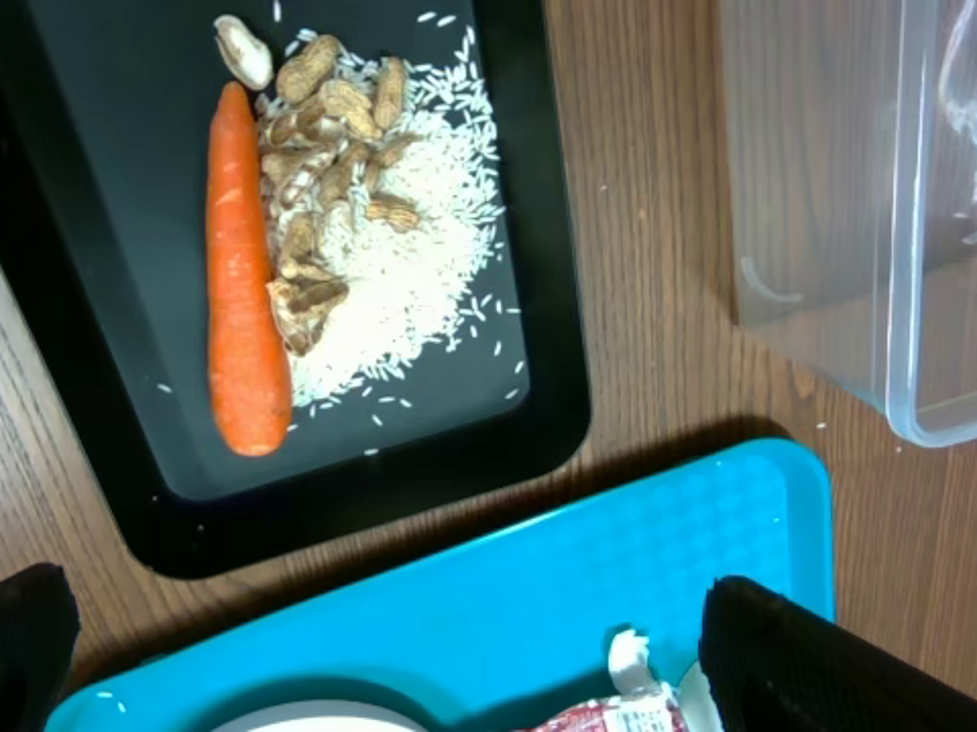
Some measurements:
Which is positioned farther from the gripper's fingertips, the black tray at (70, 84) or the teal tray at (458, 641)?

The teal tray

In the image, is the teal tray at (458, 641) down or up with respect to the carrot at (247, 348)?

Down

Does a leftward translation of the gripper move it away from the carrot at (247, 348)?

Nope

